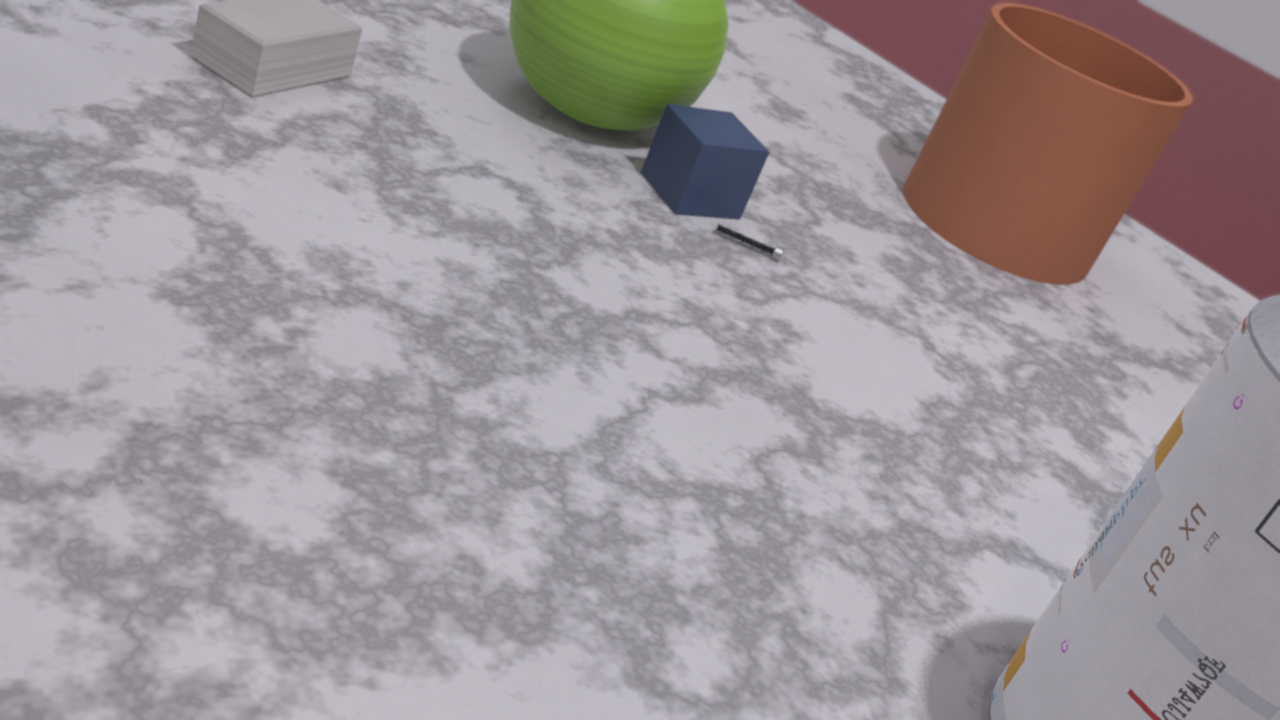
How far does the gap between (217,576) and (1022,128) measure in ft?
1.113

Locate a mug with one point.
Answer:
(1043, 144)

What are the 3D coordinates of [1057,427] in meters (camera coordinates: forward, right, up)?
(0.427, 0.129, -0.021)

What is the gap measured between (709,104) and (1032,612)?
0.276 m

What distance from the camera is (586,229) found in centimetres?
42.8

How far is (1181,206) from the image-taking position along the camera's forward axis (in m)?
2.996

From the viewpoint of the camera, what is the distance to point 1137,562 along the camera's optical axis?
0.259 meters

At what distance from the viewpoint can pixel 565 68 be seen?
0.459 m

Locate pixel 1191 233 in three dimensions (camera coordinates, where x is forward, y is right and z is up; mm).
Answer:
(2868, 1142, 262)

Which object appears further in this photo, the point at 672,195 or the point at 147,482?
the point at 672,195

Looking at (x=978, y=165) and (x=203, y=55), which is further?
(x=978, y=165)

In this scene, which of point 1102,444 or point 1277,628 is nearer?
point 1277,628

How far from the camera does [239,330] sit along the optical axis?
0.325m

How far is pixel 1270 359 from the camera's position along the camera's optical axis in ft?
0.781

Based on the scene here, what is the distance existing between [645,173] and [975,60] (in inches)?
5.33

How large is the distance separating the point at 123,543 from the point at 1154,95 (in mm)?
422

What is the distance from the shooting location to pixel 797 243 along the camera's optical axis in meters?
0.472

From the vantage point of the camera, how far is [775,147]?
53.8cm
